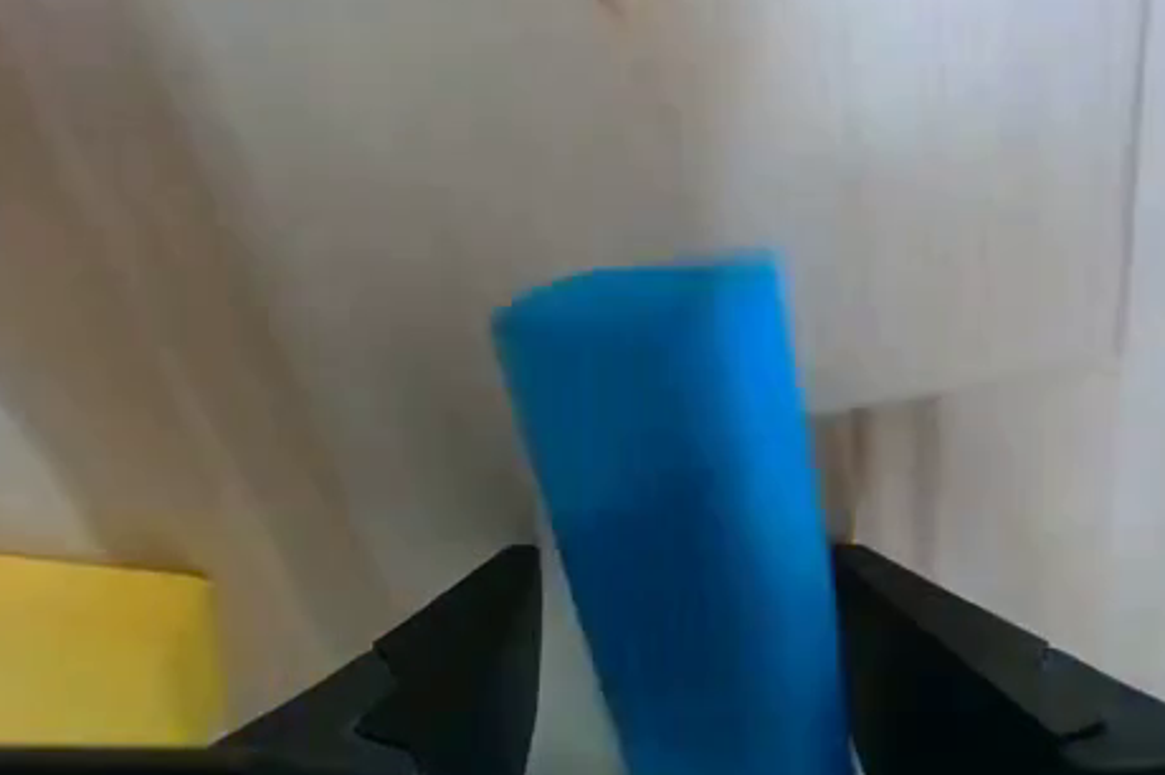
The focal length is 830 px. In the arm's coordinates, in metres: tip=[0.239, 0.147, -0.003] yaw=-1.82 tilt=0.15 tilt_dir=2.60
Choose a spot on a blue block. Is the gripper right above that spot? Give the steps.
Blue block: at (680, 540)
Spot straight below the gripper: (684, 585)
Offset right in the picture ≈ -0.002 m
Offset up in the picture ≈ 0.018 m
Picture right, in the arm's axes = (cos(yaw), sin(yaw)) = (cos(-1.82), sin(-1.82)) = (-0.247, -0.969)
Picture up, in the arm's axes = (-sin(yaw), cos(yaw)) = (0.969, -0.247)
Move = offset right × picture right + offset up × picture up = -0.002 × (-0.247, -0.969) + 0.018 × (0.969, -0.247) = (0.018, -0.003) m
Goal = tip + move = (0.239, 0.147) + (0.018, -0.003) = (0.257, 0.144) m
Distance to move = √(0.018² + (-0.003)²) = 0.018 m
Lined up (within 0.02 m)? 0.018 < 0.02, so yes
